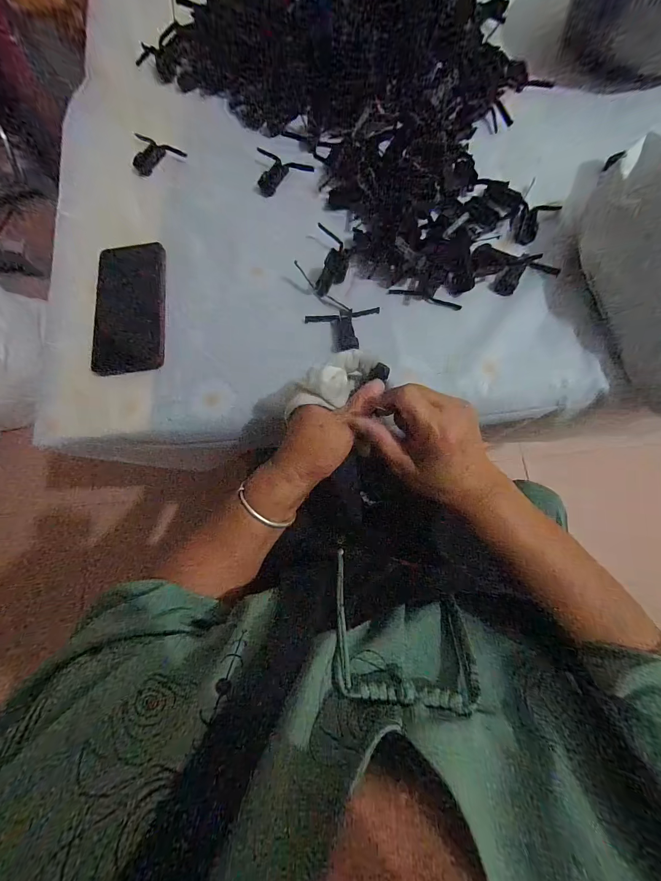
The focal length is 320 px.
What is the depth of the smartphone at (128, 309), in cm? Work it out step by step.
Edges: (132, 245), (128, 374)
True span across the line of sight ≈ 15.3 cm
Span in pixels = √((132 - 128)² + (374 - 245)²) = 129 px
Distance from the camera = focal length · true span / span in pixels = 320 · 15.3 / 129 = 38.0 cm
